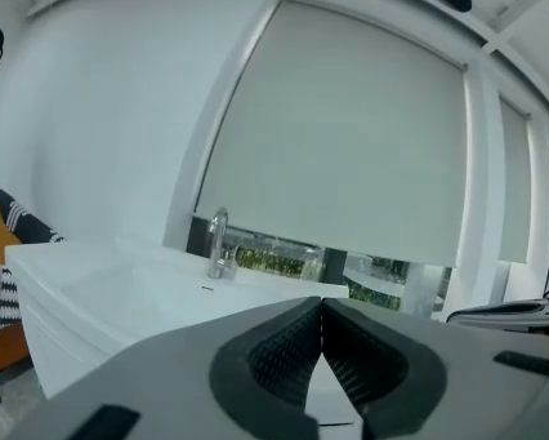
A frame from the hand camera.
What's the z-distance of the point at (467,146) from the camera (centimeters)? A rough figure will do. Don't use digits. eighty-three centimetres
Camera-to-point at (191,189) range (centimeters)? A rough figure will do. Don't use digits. ninety centimetres
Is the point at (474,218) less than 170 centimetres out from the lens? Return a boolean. true
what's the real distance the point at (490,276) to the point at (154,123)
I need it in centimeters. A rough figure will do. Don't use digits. one hundred ninety-three centimetres
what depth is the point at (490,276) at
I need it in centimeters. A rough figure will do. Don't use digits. seventy centimetres
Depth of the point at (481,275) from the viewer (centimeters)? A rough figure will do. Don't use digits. seventy centimetres
